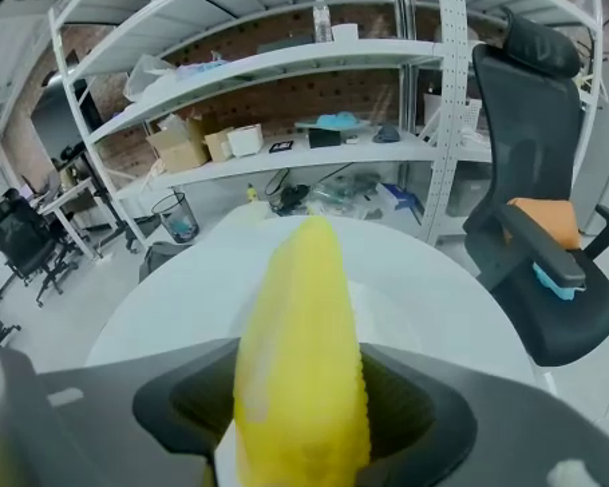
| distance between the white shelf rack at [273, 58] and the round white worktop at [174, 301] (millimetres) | 819 |
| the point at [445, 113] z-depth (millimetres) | 607 |
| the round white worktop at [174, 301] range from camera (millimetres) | 234 |
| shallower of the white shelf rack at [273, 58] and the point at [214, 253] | point at [214, 253] |
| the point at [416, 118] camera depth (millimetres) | 1064 |
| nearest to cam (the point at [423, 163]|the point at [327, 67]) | point at [327, 67] |
